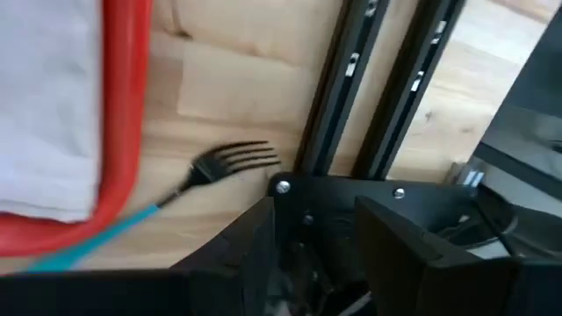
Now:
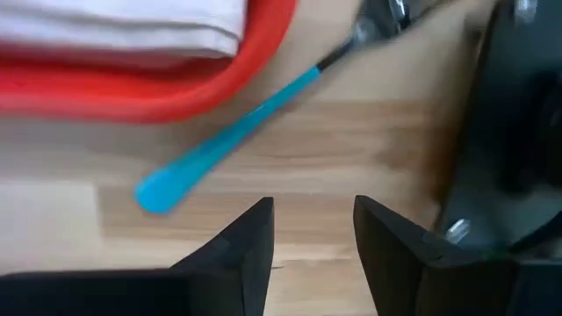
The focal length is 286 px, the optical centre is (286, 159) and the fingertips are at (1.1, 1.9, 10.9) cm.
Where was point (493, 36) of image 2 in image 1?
[270, 194]
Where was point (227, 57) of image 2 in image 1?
[80, 222]
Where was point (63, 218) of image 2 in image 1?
out of view
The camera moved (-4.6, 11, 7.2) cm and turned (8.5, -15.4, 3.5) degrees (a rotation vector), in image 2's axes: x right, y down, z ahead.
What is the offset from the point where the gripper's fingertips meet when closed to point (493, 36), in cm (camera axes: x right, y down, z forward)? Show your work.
Same point in image 1: (270, 194)
Lens distortion: small
With the camera's turn undone = (270, 194) rotated by (-8.5, 15.4, -3.5) degrees = (352, 238)
Disparity in y = 238 - 36 = 202 px
Pixels from centre = 238 - 159 = 79 px
Depth = (focal length * move down - pixels from centre * move ahead) / disparity = (286 * 11 - 79 * 7.2) / 202 = (3146 - 568.8) / 202 = 2577.2 / 202 = 12.8 cm
Right of the camera ~ 9.4 cm
Down from the camera ~ -5.6 cm
Offset = (right, down, depth) - fingertips = (9.4, -5.6, 12.8) - (1.1, 1.9, 10.9) = (8.3, -7.5, 1.9) cm
If I closed now, would that point be between the fingertips? no
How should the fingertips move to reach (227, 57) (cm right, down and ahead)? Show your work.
Same point in image 1: (80, 222)
Lens distortion: small
With the camera's turn undone = (80, 222) rotated by (-8.5, 15.4, -3.5) degrees = (179, 266)
Disparity in y = 266 - 57 = 209 px
Pixels from centre = 266 - 159 = 107 px
Depth = (focal length * move down - pixels from centre * move ahead) / disparity = (286 * 11 - 107 * 7.2) / 209 = (3146 - 770.4) / 209 = 2375.6 / 209 = 11.4 cm
Right of the camera = (x - centre x) * depth / focal length = (227 - 286) * 11.4 / 286 = -2.4 cm
Down from the camera = (y - centre y) * depth / focal length = (57 - 159) * 11.4 / 286 = -4.1 cm
Offset = (right, down, depth) - fingertips = (-2.4, -4.1, 11.4) - (1.1, 1.9, 10.9) = (-3.5, -6.0, 0.5) cm
If I closed now, would that point be between the fingertips? no
